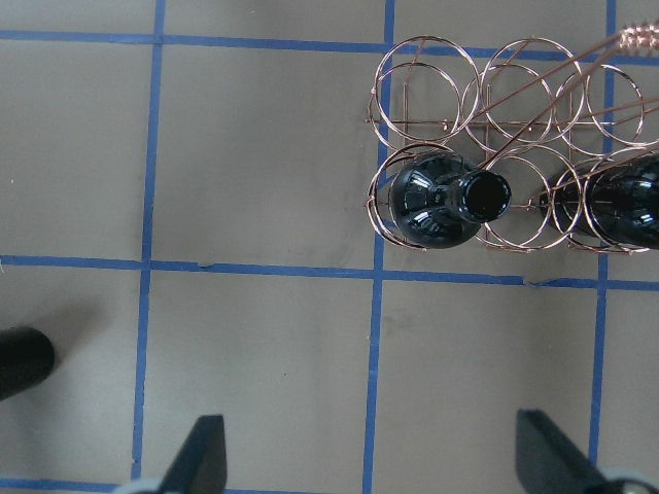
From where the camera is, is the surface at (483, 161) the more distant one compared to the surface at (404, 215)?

Yes.

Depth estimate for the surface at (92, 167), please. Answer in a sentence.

The camera sees the surface at (92, 167) at a depth of 19.6 in.

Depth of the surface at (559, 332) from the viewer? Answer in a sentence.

Seen from the camera, the surface at (559, 332) lies at a depth of 19.7 in.

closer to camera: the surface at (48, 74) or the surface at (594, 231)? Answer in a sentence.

When the surface at (48, 74) and the surface at (594, 231) are compared by distance to the camera, the closer is the surface at (594, 231).

